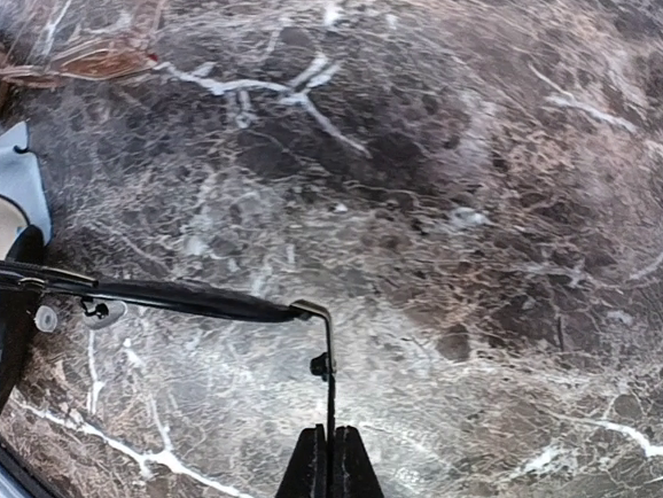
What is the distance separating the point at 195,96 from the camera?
19.3 cm

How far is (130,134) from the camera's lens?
203 mm

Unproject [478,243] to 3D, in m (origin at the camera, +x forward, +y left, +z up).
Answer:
(0.161, -0.063, 0.002)

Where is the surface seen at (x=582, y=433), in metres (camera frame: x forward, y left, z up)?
(0.149, -0.121, -0.089)

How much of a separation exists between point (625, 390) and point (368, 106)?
18.4cm

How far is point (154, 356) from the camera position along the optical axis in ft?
0.658

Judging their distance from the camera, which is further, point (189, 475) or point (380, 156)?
point (189, 475)

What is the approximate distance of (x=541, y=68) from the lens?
15.2 cm

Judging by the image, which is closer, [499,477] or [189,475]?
[499,477]

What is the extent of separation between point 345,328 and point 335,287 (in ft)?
0.063

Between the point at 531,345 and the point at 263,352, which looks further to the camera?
the point at 263,352

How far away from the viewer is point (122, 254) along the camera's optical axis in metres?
0.205

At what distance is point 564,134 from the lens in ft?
0.495

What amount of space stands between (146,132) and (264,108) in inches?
2.94

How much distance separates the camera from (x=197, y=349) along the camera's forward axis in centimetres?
19.4

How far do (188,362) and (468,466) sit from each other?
15.2cm

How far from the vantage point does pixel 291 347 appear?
181 millimetres

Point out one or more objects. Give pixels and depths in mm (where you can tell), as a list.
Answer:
- black sunglasses (189, 298)
- desk (488, 197): 160 mm
